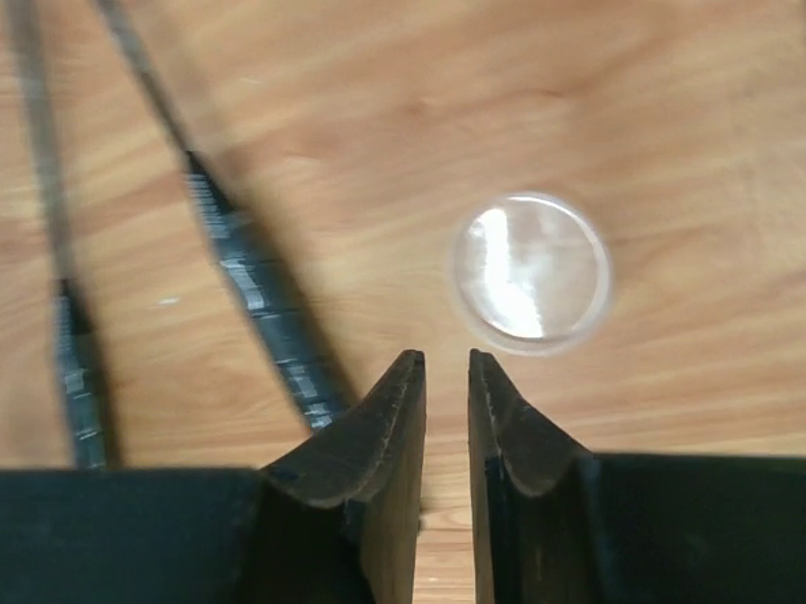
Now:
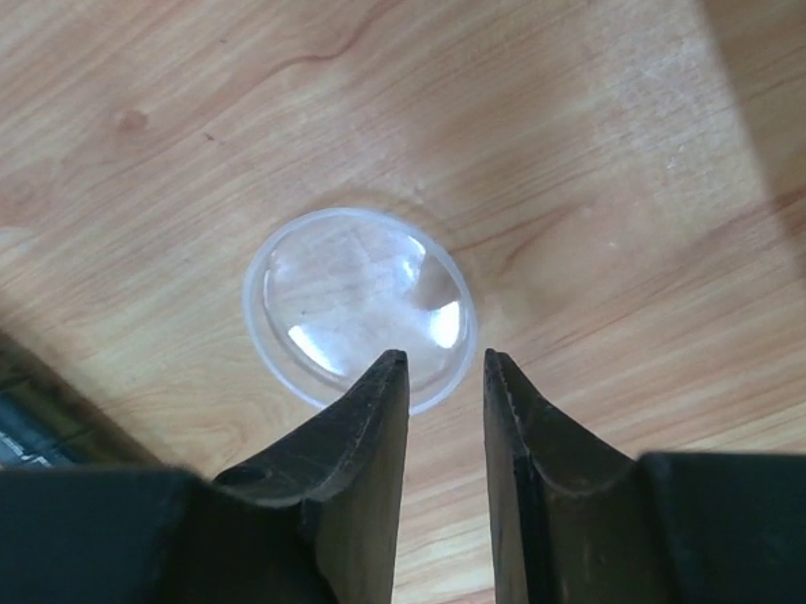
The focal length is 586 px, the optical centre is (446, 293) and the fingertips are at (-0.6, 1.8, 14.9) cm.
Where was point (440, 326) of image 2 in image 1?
[579, 297]
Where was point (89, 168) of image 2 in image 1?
[375, 130]
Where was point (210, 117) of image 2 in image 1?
[467, 115]
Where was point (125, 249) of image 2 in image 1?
[377, 190]
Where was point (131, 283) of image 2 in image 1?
[370, 214]
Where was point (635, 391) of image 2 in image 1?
[712, 383]
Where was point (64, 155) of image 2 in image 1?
[363, 119]
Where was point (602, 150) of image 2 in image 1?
[731, 195]
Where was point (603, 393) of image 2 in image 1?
[688, 379]
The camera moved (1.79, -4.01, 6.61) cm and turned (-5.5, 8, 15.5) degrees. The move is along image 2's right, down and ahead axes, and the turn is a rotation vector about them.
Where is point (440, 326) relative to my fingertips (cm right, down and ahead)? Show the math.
Match in image 1: (579, 297)
Lens distortion: small
Corrected for the turn = (579, 297) rotated by (5.5, -8, -15.5) degrees = (485, 217)
Disparity in y = 217 - 326 = -109 px
Pixels from centre = 217 - 293 = -76 px
Depth = (focal length * move down - pixels from centre * move ahead) / disparity = (586 * (-4.01) - (-76) * 6.61) / (-109) = (-2349.86 - (-502.36)) / (-109) = -1847.5 / (-109) = 16.9 cm
Right of the camera = (x - centre x) * depth / focal length = (440 - 446) * 16.9 / 586 = -0.2 cm
Down from the camera = (y - centre y) * depth / focal length = (326 - 293) * 16.9 / 586 = 1.0 cm
Offset = (right, down, depth) - fingertips = (-0.2, 1.0, 16.9) - (-0.6, 1.8, 14.9) = (0.4, -0.8, 2.0) cm
Between the fingers? no
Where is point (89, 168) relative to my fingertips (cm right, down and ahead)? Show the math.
Match in image 1: (375, 130)
Lens distortion: small
Corrected for the turn = (375, 130) rotated by (5.5, -8, -15.5) degrees = (235, 100)
Disparity in x = 235 - 89 = 146 px
Pixels from centre = 235 - 446 = -211 px
Depth = (focal length * move right - pixels from centre * move ahead) / disparity = (586 * 1.79 - (-211) * 6.61) / 146 = (1048.94 - (-1394.71)) / 146 = 2443.65 / 146 = 16.7 cm
Right of the camera = (x - centre x) * depth / focal length = (89 - 446) * 16.7 / 586 = -10.2 cm
Down from the camera = (y - centre y) * depth / focal length = (168 - 293) * 16.7 / 586 = -3.6 cm
Offset = (right, down, depth) - fingertips = (-10.2, -3.6, 16.7) - (-0.6, 1.8, 14.9) = (-9.6, -5.4, 1.8) cm
Between the fingers? no
